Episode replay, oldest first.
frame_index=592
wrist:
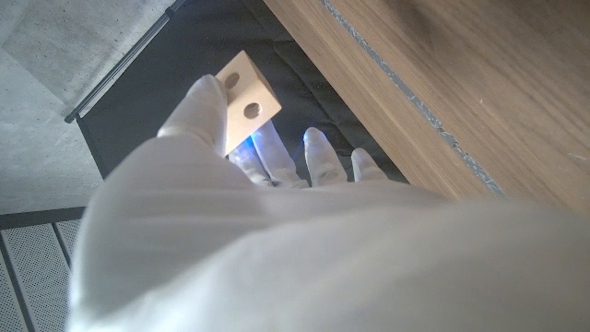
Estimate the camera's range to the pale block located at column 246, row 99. Roughly 12.2 centimetres from the viewpoint.
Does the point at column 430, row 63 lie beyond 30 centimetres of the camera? No
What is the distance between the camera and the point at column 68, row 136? 89.0 centimetres or so.
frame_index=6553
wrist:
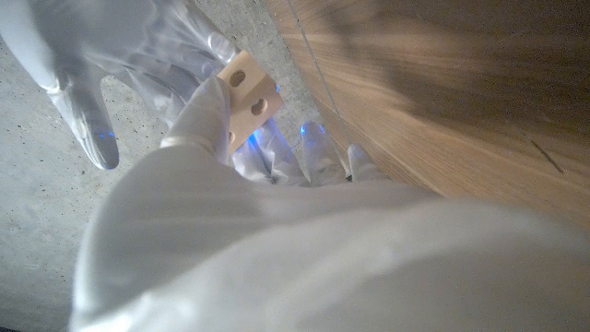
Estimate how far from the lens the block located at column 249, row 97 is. Looks like 12.8 centimetres.
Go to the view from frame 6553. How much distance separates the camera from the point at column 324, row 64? Maybe 37.4 centimetres.
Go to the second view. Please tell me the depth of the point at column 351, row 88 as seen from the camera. Its depth is about 32.4 centimetres.
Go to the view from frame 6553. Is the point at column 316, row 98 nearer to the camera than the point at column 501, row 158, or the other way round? The point at column 501, row 158.
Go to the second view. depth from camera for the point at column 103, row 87 It's about 54.5 centimetres away.
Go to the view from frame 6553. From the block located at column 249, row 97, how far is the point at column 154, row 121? The distance is about 62.5 centimetres.
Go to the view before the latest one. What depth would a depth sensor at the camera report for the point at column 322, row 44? 41.7 centimetres from the camera.
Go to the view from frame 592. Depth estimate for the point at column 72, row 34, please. Roughly 65.1 centimetres from the viewpoint.
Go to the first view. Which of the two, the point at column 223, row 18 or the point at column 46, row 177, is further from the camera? The point at column 46, row 177 is deeper.
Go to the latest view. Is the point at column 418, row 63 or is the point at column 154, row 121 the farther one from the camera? The point at column 154, row 121 is more distant.
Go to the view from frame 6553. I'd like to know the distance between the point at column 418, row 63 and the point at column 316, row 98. Somewhere around 45.3 centimetres.
